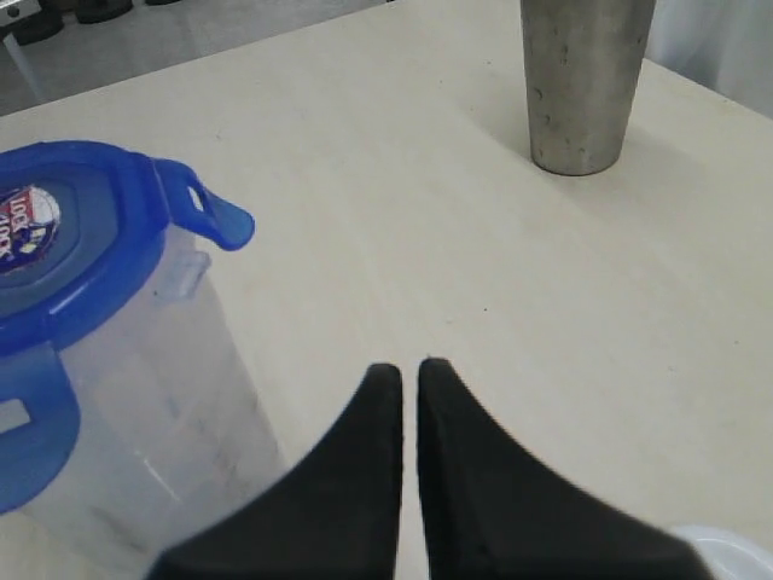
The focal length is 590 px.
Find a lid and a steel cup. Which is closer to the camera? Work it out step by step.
Lid: pixel (74, 261), depth ≈ 12.9 cm
Steel cup: pixel (582, 80), depth ≈ 37.5 cm
Comparison: 12.9 < 37.5
Closer: lid
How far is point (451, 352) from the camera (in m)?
0.33
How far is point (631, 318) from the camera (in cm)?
33.0
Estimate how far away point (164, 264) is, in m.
0.14
